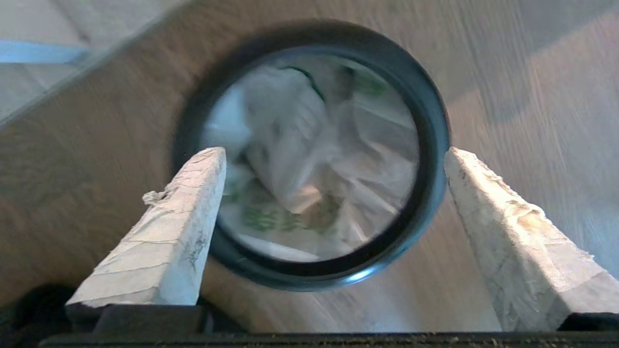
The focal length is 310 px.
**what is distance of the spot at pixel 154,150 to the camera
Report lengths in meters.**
0.541 meters

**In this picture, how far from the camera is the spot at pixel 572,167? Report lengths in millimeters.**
649 millimeters

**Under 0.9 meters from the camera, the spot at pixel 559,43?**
yep

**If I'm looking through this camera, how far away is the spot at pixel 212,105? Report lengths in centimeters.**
22.0 centimeters

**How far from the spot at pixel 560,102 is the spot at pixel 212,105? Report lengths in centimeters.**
68.1 centimeters

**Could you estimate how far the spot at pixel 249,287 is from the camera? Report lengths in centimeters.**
65.4 centimeters

